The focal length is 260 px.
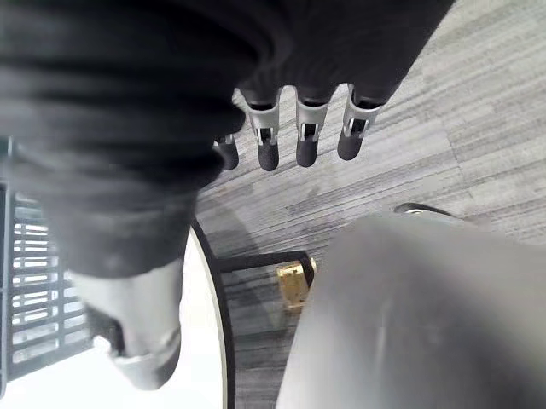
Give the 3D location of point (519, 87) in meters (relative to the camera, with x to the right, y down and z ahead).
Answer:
(0.537, -0.270, 0.532)

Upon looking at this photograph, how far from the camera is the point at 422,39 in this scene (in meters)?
0.07

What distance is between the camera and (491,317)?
90 millimetres

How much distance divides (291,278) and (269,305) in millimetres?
117

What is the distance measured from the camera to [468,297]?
3.88 inches

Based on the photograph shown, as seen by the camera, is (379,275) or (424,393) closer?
(424,393)

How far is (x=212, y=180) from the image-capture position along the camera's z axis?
0.06 metres

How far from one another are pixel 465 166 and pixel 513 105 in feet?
0.51

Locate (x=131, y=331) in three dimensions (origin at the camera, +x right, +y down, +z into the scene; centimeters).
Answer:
(-4.1, 3.6, 8.0)

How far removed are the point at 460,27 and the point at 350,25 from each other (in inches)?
29.98

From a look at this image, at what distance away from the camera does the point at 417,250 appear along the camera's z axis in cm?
12.5

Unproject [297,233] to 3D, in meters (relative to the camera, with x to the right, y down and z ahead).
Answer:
(0.093, 0.054, 0.754)

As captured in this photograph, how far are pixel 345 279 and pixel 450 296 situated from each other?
45 mm

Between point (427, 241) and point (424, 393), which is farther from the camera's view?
point (427, 241)

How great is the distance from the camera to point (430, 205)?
1.943ft

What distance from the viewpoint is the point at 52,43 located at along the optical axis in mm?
39

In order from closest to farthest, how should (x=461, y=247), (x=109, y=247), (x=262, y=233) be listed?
(x=109, y=247)
(x=461, y=247)
(x=262, y=233)

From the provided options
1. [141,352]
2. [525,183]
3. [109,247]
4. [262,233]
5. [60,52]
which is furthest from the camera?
[262,233]

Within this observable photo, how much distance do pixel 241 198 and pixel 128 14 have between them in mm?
818

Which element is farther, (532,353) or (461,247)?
(461,247)

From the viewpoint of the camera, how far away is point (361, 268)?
0.440ft

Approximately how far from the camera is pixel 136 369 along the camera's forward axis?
0.300ft

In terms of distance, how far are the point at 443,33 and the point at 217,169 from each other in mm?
788
